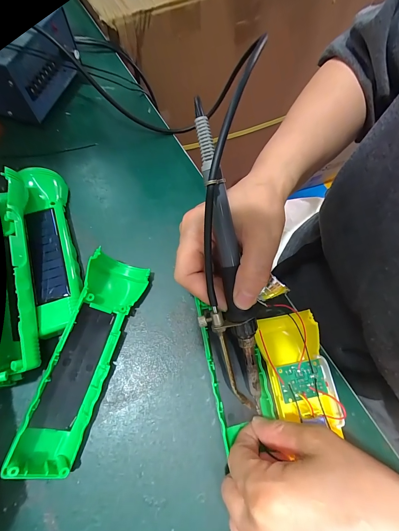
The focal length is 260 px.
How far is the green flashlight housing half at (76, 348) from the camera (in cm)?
20.7
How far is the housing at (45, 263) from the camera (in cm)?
24.4
